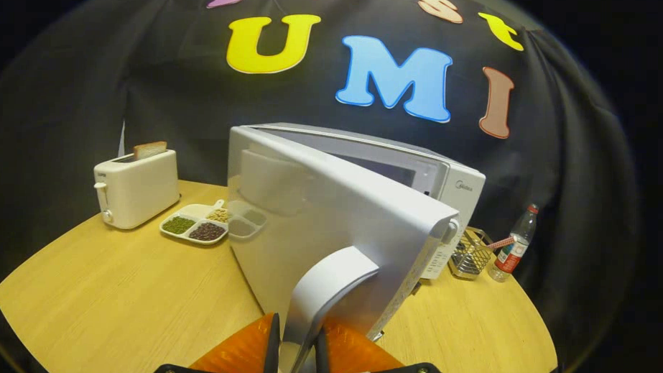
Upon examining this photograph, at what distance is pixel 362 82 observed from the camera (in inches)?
24.94

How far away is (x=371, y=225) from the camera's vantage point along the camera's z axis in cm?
10.9

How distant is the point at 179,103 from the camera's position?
64.9 centimetres

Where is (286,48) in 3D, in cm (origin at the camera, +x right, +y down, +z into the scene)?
(-11.6, -50.8, 61.2)

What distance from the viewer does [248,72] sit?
0.636m

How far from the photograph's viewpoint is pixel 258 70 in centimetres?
63.5

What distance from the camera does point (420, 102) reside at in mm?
624

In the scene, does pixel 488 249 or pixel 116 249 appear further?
pixel 488 249

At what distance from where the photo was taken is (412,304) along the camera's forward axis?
318mm

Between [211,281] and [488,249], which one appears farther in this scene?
[488,249]

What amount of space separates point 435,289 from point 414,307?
0.080 metres

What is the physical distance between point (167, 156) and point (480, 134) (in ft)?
2.865

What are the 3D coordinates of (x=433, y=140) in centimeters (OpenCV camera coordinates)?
(30.7, -16.6, 65.3)

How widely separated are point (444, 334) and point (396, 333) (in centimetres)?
8.4

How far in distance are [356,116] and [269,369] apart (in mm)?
690

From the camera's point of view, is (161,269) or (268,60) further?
(268,60)

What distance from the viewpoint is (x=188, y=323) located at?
0.204 metres

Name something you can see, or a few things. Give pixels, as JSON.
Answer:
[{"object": "microwave door handle", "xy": [326, 293]}]
